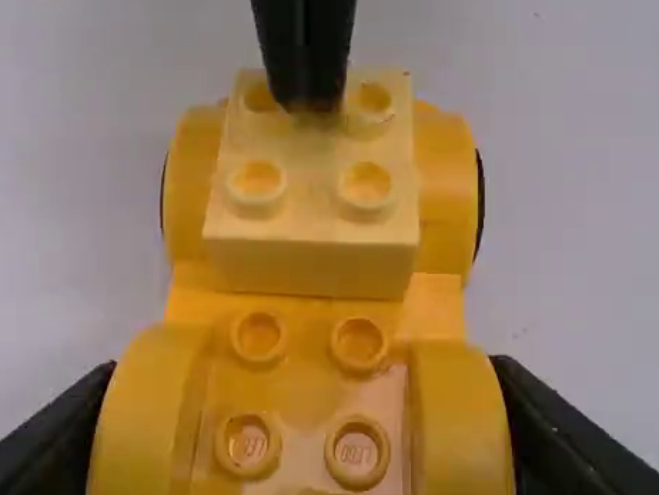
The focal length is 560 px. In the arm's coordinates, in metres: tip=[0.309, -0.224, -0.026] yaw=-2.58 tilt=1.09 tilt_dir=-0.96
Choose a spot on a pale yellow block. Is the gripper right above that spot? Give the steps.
Pale yellow block: pixel (313, 227)
Where the gripper would land: (304, 390)
Error right in the picture ≈ 0.003 m
Error up in the picture ≈ 0.017 m
Picture right, in the arm's axes = (cos(yaw), sin(yaw)) = (cos(-2.58), sin(-2.58)) = (-0.846, -0.533)
Picture up, in the arm's axes = (-sin(yaw), cos(yaw)) = (0.533, -0.846)
Move = error right · picture right + error up · picture up = 0.003 · (-0.846, -0.533) + 0.017 · (0.533, -0.846) = (0.007, -0.016) m
Goal = tip + move = (0.309, -0.224) + (0.007, -0.016) = (0.316, -0.240) m
Distance to move = √(0.007² + (-0.016)²) = 0.017 m
Lined up (within 0.02 m)? 0.017 < 0.02, so yes
